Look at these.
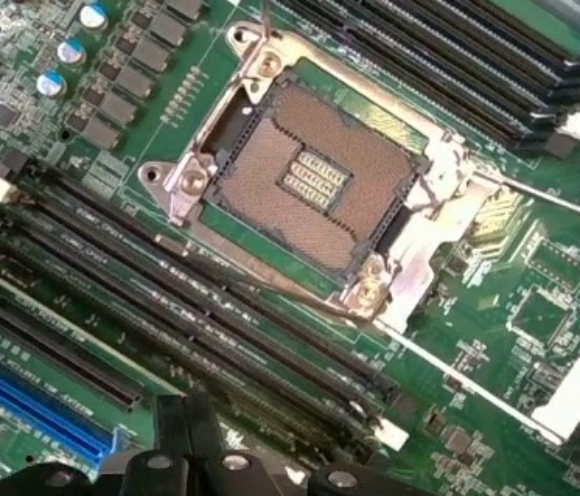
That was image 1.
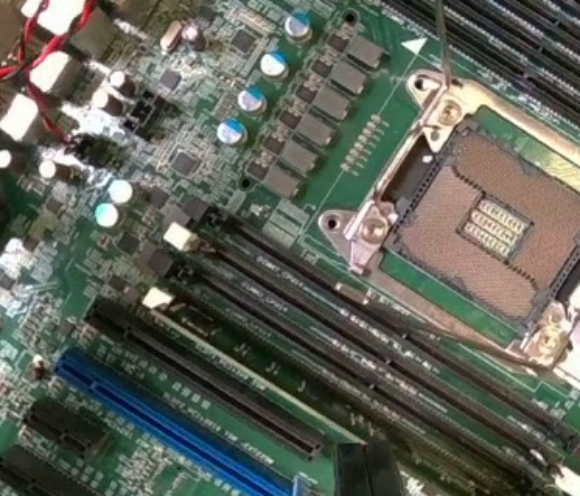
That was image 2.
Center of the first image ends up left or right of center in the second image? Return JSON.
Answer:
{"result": "right"}
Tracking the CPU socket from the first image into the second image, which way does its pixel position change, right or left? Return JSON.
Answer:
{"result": "right"}
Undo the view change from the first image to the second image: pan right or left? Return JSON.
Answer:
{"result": "right"}
